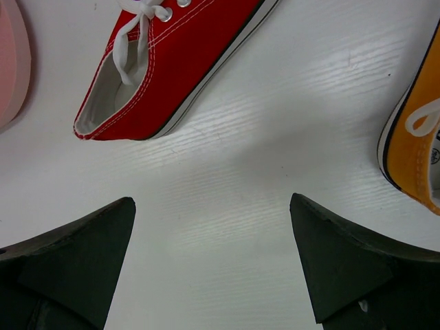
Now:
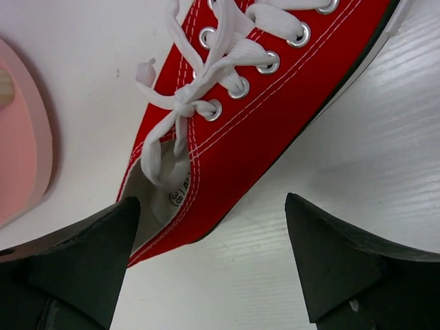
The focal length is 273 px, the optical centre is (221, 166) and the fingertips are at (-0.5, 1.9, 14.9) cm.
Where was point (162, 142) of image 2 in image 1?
[129, 41]
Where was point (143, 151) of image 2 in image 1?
[115, 43]
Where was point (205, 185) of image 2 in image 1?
[159, 74]
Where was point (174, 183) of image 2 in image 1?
[137, 80]
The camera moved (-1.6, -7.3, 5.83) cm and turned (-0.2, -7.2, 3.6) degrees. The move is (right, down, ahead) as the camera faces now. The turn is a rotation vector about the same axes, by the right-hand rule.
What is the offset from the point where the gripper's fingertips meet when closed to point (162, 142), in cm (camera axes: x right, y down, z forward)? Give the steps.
Match in image 1: (129, 41)
Lens distortion: small
Without the rotation = (129, 41) rotated by (0.2, 7.2, -3.6) degrees = (158, 49)
Disparity in y = 49 - 142 = -93 px
Pixels from centre = 49 - 166 = -117 px
Depth = (focal length · move down - pixels from centre · move ahead) / disparity = (273 · (-7.3) - (-117) · 5.83) / (-93) = (-1992.9 - (-682.11)) / (-93) = -1310.79 / (-93) = 14.1 cm
Right of the camera = (x - centre x) · depth / focal length = (162 - 221) · 14.1 / 273 = -3.0 cm
Down from the camera = (y - centre y) · depth / focal length = (142 - 166) · 14.1 / 273 = -1.2 cm
Offset = (right, down, depth) - fingertips = (-3.0, -1.2, 14.1) - (-0.5, 1.9, 14.9) = (-2.5, -3.1, -0.8) cm
If I closed now, would that point be between the fingertips? no
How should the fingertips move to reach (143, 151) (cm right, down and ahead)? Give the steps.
Match in image 1: (115, 43)
Lens distortion: small
Without the rotation = (115, 43) rotated by (0.2, 7.2, -3.6) degrees = (146, 52)
Disparity in y = 52 - 151 = -99 px
Pixels from centre = 52 - 166 = -114 px
Depth = (focal length · move down - pixels from centre · move ahead) / disparity = (273 · (-7.3) - (-114) · 5.83) / (-99) = (-1992.9 - (-664.62)) / (-99) = -1328.28 / (-99) = 13.4 cm
Right of the camera = (x - centre x) · depth / focal length = (143 - 221) · 13.4 / 273 = -3.8 cm
Down from the camera = (y - centre y) · depth / focal length = (151 - 166) · 13.4 / 273 = -0.7 cm
Offset = (right, down, depth) - fingertips = (-3.8, -0.7, 13.4) - (-0.5, 1.9, 14.9) = (-3.3, -2.6, -1.5) cm
If I closed now, would that point be between the fingertips? no
